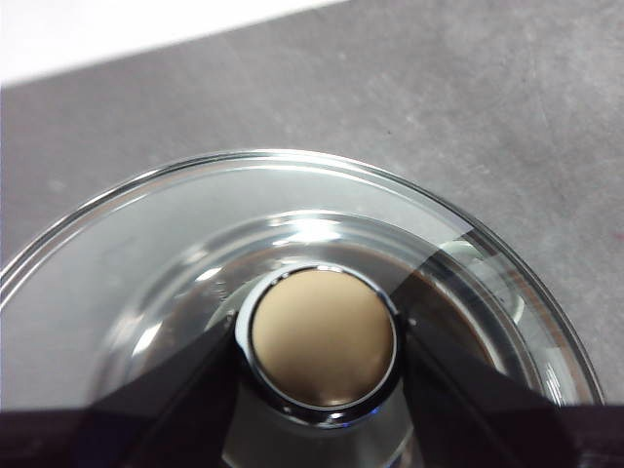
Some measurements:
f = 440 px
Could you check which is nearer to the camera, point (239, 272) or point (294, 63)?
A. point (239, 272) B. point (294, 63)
A
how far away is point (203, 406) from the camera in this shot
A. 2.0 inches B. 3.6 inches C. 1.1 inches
B
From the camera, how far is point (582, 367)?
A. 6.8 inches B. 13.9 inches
A
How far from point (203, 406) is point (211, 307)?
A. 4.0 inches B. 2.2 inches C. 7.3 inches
A
